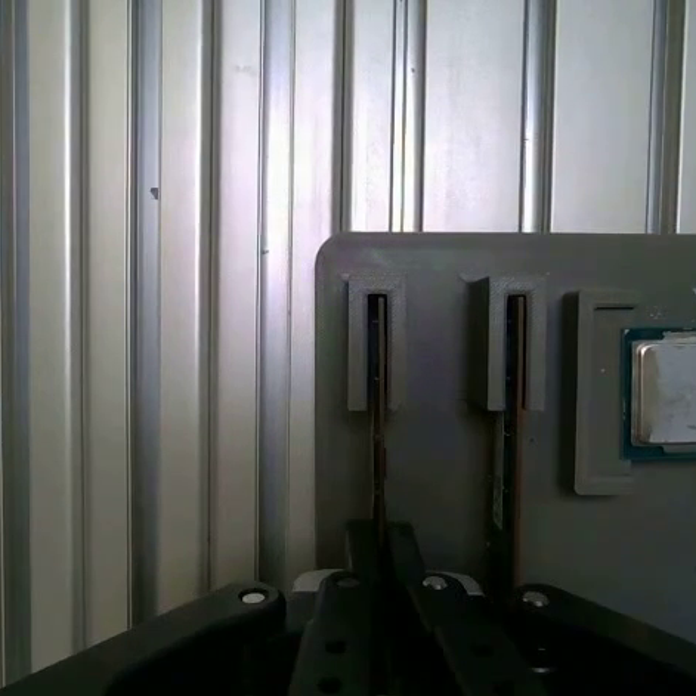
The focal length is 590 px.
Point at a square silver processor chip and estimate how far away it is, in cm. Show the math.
Location: (689, 396)
Endpoints: (688, 333), (688, 449)
Size in pixels = 449 - 333 = 116 px
Actual size ≈ 3.3 cm
Distance = focal length · actual size / size in pixels = 590 · 3.3 / 116 = 16.8 cm
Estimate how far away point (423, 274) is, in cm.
16.7
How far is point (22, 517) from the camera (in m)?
0.18
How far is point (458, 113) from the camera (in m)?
0.18
